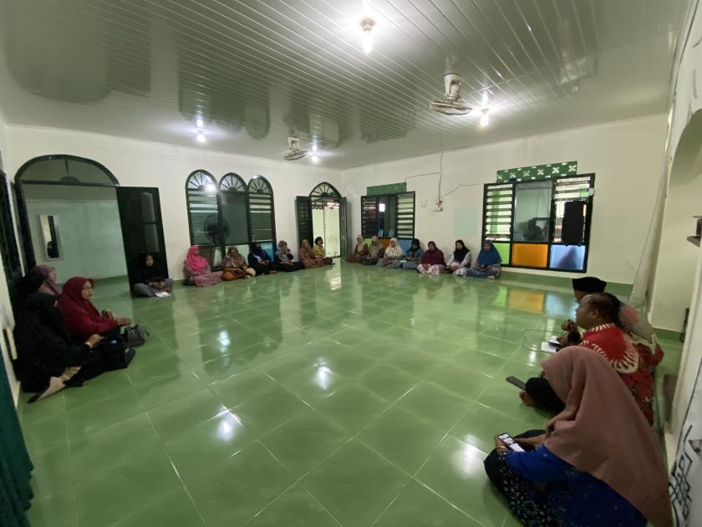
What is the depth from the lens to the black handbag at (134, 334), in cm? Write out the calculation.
Opposite edges: (121, 334), (147, 334)
True size across the view ≈ 30.9 cm
Apparent size = 147 - 121 = 26 px
Focal length ≈ 300 px
Distance from the camera = focal length × true size / apparent size = 300 × 30.9 / 26 = 356.5 cm
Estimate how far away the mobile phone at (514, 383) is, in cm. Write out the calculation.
Opposite edges: (505, 377), (525, 388)
True size across the view ≈ 18.9 cm
Apparent size = √((525 - 505)² + (388 - 377)²) = 23 px
Distance from the camera = focal length × true size / apparent size = 300 × 18.9 / 23 = 246.5 cm
